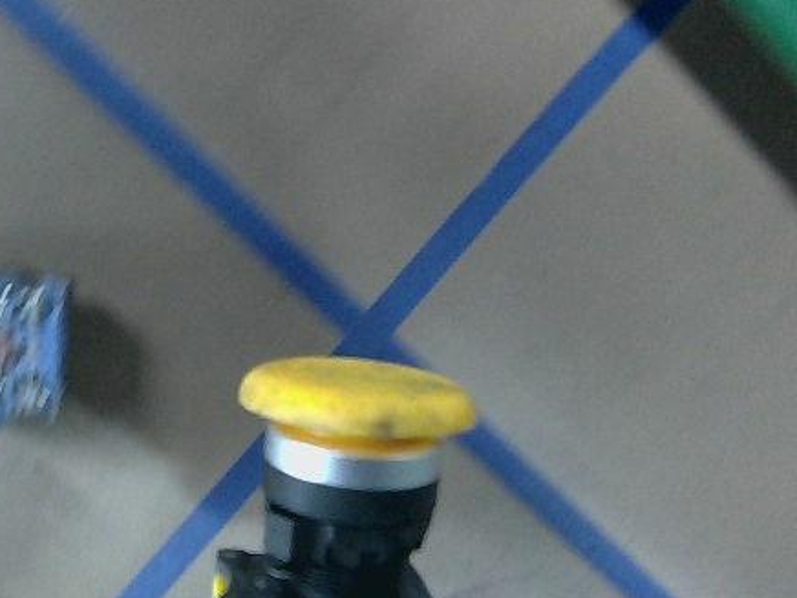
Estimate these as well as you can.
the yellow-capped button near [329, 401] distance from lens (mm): 134
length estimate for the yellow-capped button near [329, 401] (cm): 4
